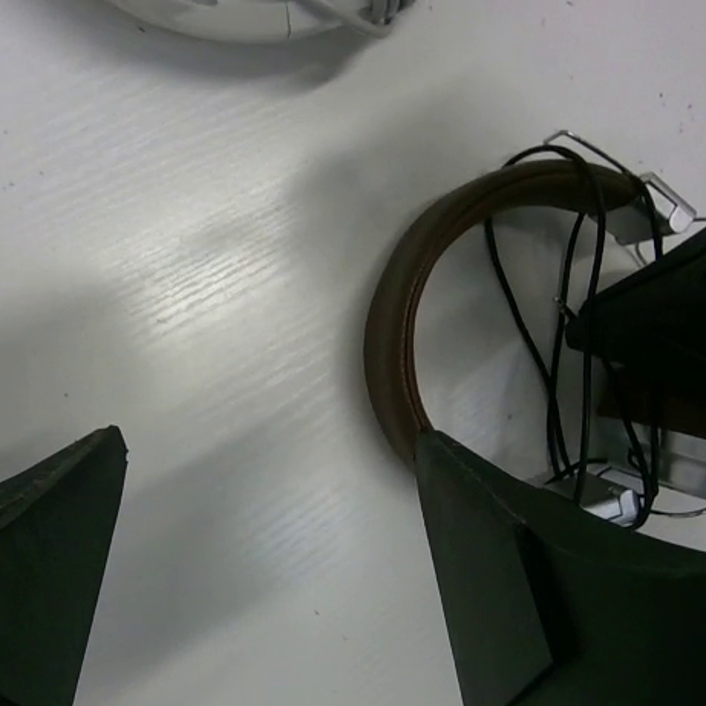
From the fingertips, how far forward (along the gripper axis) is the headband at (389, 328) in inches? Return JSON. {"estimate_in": 2.8}
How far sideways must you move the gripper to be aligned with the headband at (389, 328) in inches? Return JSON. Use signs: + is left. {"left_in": -1.7}
